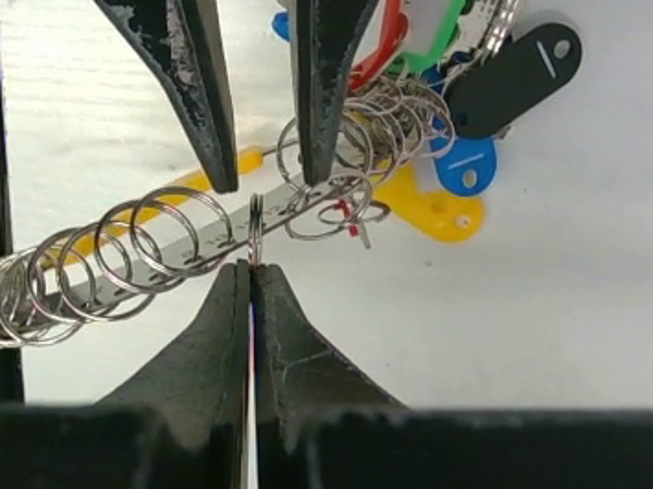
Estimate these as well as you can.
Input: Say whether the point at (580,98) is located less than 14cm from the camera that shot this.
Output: nope
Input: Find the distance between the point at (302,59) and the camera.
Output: around 11.2cm
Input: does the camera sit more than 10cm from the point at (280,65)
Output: yep
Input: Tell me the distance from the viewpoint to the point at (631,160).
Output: around 24.7cm
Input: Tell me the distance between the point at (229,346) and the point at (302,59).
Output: around 4.6cm
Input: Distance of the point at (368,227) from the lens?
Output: around 26.3cm
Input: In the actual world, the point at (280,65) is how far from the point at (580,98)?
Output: around 9.9cm
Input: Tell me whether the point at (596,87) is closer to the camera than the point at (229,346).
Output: nope
